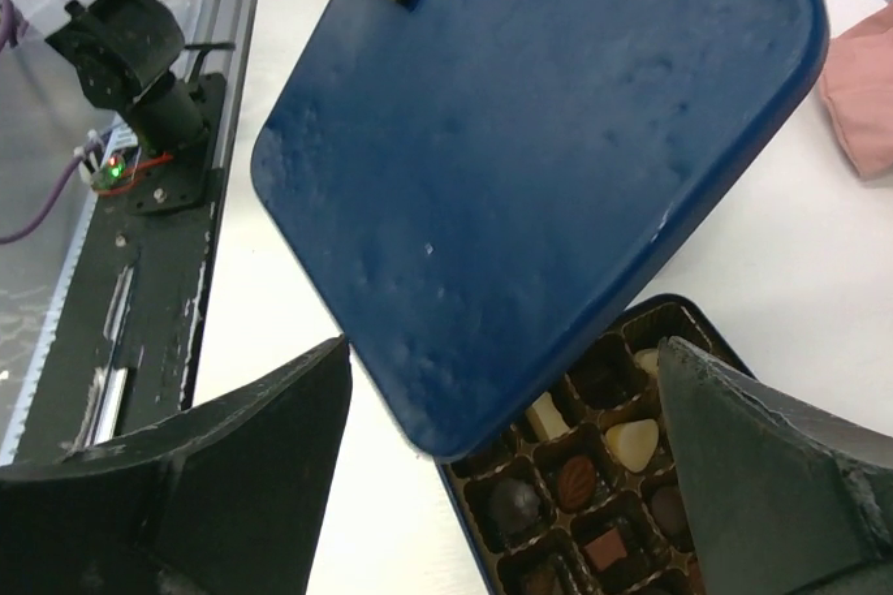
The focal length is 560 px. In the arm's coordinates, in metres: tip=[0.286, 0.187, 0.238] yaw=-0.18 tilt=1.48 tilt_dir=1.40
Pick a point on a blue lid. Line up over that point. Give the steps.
Blue lid: at (521, 123)
Going straight down, the gripper lands at: (508, 384)
Gap right in the picture ≈ 0.007 m
Gap up in the picture ≈ 0.067 m
Picture right, in the arm's axes = (cos(yaw), sin(yaw)) = (cos(-0.18), sin(-0.18)) = (0.984, -0.179)
Picture up, in the arm's axes = (-sin(yaw), cos(yaw)) = (0.179, 0.984)
Move = gap right × picture right + gap up × picture up = 0.007 × (0.984, -0.179) + 0.067 × (0.179, 0.984) = (0.019, 0.065) m
Goal = tip + move = (0.286, 0.187) + (0.019, 0.065) = (0.305, 0.252) m
Distance to move = √(0.019² + 0.065²) = 0.068 m
Lined up before moving (within 0.02 m)? 0.068 ≥ 0.02, so no
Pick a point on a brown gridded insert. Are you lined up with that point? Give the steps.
Brown gridded insert: at (536, 563)
Going straight down, the gripper lands at: (508, 384)
Gap right in the picture ≈ 0.004 m
Gap up in the picture ≈ -0.026 m
Picture right, in the arm's axes = (cos(yaw), sin(yaw)) = (cos(-0.18), sin(-0.18)) = (0.984, -0.179)
Picture up, in the arm's axes = (-sin(yaw), cos(yaw)) = (0.179, 0.984)
Move = gap right × picture right + gap up × picture up = 0.004 × (0.984, -0.179) + (-0.026) × (0.179, 0.984) = (-0.001, -0.026) m
Goal = tip + move = (0.286, 0.187) + (-0.001, -0.026) = (0.285, 0.161) m
Distance to move = √((-0.001)² + (-0.026)²) = 0.026 m
Lined up (within 0.02 m)? 0.026 ≥ 0.02, so no
